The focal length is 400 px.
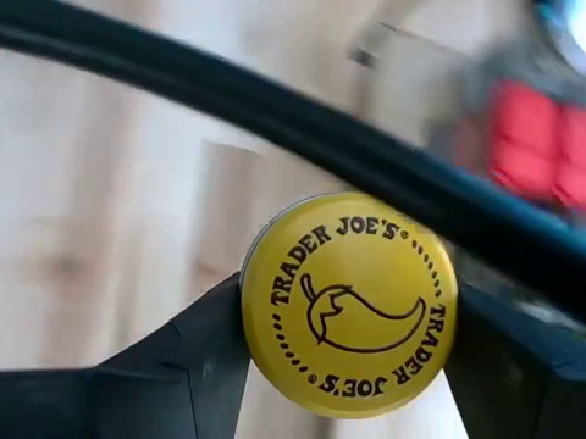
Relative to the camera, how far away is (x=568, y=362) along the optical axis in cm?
5.8

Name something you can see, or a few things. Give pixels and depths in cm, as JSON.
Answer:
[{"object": "yellow-lidded jar", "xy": [349, 304], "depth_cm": 8.3}]

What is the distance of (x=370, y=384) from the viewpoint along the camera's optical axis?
84mm

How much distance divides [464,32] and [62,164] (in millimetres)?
384

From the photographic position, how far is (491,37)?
404 millimetres

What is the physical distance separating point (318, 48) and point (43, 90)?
0.22 meters

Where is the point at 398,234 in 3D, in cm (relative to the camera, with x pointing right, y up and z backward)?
(2.3, -0.3, -8.4)

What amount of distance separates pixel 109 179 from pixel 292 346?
0.824ft

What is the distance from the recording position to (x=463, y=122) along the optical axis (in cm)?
28.5

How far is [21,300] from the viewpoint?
0.882 ft

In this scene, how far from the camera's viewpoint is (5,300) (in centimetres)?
26.6

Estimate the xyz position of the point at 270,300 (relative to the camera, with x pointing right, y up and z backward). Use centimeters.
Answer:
(-0.5, -1.7, -8.4)

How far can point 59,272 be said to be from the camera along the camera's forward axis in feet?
0.91

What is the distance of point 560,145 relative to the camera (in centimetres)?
25.2

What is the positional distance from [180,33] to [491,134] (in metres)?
0.24

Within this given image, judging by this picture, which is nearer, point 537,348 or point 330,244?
point 537,348

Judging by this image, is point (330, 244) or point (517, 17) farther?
point (517, 17)

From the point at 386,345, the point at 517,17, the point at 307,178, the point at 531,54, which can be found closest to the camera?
the point at 386,345
